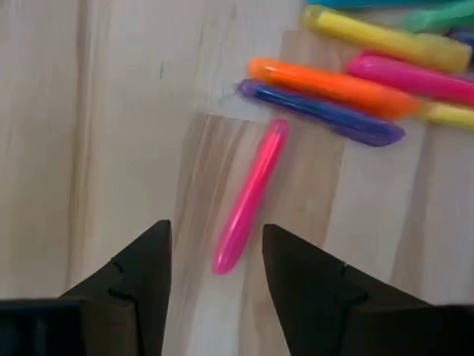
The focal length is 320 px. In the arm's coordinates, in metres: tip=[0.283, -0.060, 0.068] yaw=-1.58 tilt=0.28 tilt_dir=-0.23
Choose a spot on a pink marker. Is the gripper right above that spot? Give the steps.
Pink marker: pixel (236, 231)
Where the gripper would land: (203, 207)
Offset right in the picture ≈ 0.017 m
Offset up in the picture ≈ -0.013 m
Picture right, in the arm's axes = (cos(yaw), sin(yaw)) = (cos(-1.58), sin(-1.58)) = (-0.009, -1.000)
Picture up, in the arm's axes = (-sin(yaw), cos(yaw)) = (1.000, -0.009)
Move = offset right × picture right + offset up × picture up = 0.017 × (-0.009, -1.000) + (-0.013) × (1.000, -0.009) = (-0.013, -0.017) m
Goal = tip + move = (0.283, -0.060) + (-0.013, -0.017) = (0.270, -0.077) m
Distance to move = √((-0.013)² + (-0.017)²) = 0.021 m
Lined up (within 0.02 m)? 0.021 ≥ 0.02, so no
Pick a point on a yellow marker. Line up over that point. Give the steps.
Yellow marker: pixel (434, 50)
Where the gripper would land: (203, 207)
Offset right in the picture ≈ 0.115 m
Offset up in the picture ≈ 0.080 m
Picture right, in the arm's axes = (cos(yaw), sin(yaw)) = (cos(-1.58), sin(-1.58)) = (-0.009, -1.000)
Picture up, in the arm's axes = (-sin(yaw), cos(yaw)) = (1.000, -0.009)
Move = offset right × picture right + offset up × picture up = 0.115 × (-0.009, -1.000) + 0.080 × (1.000, -0.009) = (0.079, -0.116) m
Goal = tip + move = (0.283, -0.060) + (0.079, -0.116) = (0.362, -0.176) m
Distance to move = √(0.079² + (-0.116)²) = 0.140 m
Lined up already (within 0.02 m)? 0.140 ≥ 0.02, so no
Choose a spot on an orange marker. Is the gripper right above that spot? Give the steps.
Orange marker: pixel (381, 100)
Where the gripper would land: (203, 207)
Offset right in the picture ≈ 0.089 m
Offset up in the picture ≈ 0.056 m
Picture right, in the arm's axes = (cos(yaw), sin(yaw)) = (cos(-1.58), sin(-1.58)) = (-0.009, -1.000)
Picture up, in the arm's axes = (-sin(yaw), cos(yaw)) = (1.000, -0.009)
Move = offset right × picture right + offset up × picture up = 0.089 × (-0.009, -1.000) + 0.056 × (1.000, -0.009) = (0.055, -0.090) m
Goal = tip + move = (0.283, -0.060) + (0.055, -0.090) = (0.338, -0.150) m
Distance to move = √(0.055² + (-0.090)²) = 0.105 m
Lined up (within 0.02 m)? 0.105 ≥ 0.02, so no
